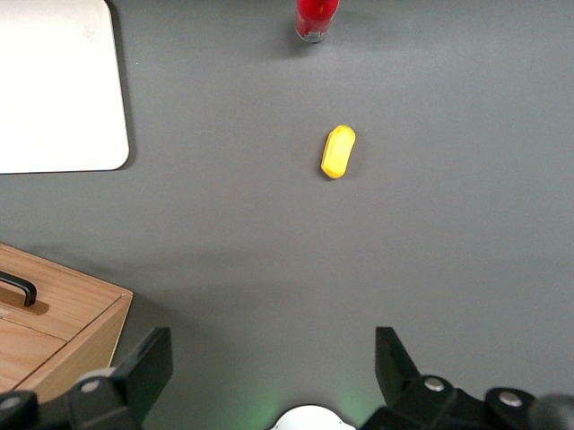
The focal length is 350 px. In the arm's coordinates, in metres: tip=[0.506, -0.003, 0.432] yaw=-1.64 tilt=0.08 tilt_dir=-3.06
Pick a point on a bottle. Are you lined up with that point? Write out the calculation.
Bottle: pixel (316, 13)
Spot straight below the gripper: (283, 193)
Error right in the picture ≈ 0.048 m
Error up in the picture ≈ 0.238 m
Picture right, in the arm's axes = (cos(yaw), sin(yaw)) = (cos(-1.64), sin(-1.64)) = (-0.069, -0.998)
Picture up, in the arm's axes = (-sin(yaw), cos(yaw)) = (0.998, -0.069)
Move = error right * picture right + error up * picture up = 0.048 * (-0.069, -0.998) + 0.238 * (0.998, -0.069) = (0.234, -0.064) m
New position = tip + move = (0.506, -0.003) + (0.234, -0.064) = (0.740, -0.067) m
Distance to move = sqrt(0.234^2 + (-0.064)^2) = 0.243 m
Lined up (within 0.02 m)? 0.243 >= 0.02, so no
